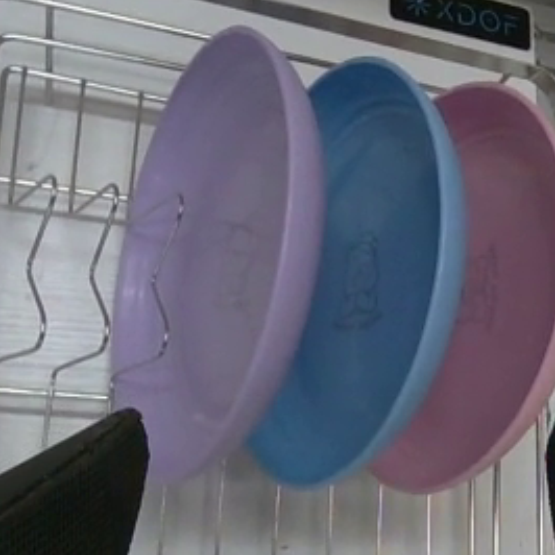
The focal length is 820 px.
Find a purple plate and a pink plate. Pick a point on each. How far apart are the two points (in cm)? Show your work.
Purple plate: at (222, 245), depth ~ 37.0 cm
Pink plate: at (524, 293), depth ~ 36.0 cm
Offset in the image plane ~ 13.7 cm
Depth offset = 37.0 - 36.0 = 1.0 cm
Distance = sqrt(offset in the image plane**2 + depth offset**2) = sqrt(13.7**2 + 1.0**2) = 13.7 cm
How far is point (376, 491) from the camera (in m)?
0.48
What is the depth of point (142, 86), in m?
0.47
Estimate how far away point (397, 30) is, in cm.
54.2
